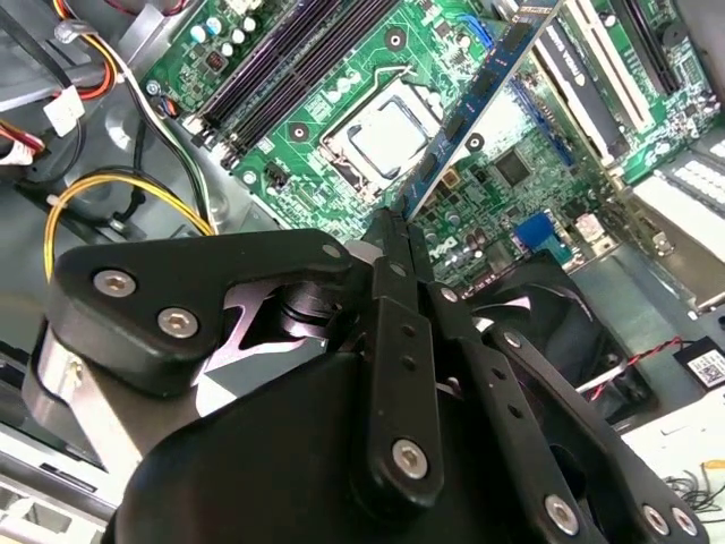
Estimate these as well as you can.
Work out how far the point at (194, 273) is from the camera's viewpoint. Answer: 0.083 m.
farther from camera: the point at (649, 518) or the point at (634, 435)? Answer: The point at (634, 435).
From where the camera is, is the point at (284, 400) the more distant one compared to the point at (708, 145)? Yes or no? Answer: No.
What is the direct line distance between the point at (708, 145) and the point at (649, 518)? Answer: 0.270 m.
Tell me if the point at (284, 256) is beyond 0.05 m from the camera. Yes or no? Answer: Yes.
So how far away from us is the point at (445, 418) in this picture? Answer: 0.084 m.
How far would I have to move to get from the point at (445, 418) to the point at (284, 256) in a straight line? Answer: 0.049 m.
